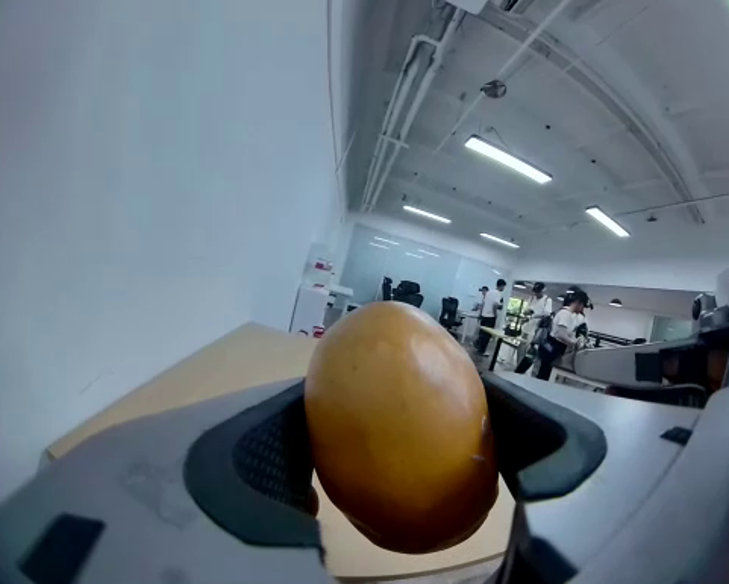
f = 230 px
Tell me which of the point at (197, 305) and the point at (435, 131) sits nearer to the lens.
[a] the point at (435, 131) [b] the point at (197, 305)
[b]
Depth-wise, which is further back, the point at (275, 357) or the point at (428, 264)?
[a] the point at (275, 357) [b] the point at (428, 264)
[b]
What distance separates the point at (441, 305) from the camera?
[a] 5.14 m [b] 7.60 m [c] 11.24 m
[a]
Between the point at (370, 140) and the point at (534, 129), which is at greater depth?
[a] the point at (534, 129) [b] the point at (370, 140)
[b]
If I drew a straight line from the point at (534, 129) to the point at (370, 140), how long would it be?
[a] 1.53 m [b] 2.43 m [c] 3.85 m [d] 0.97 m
[b]
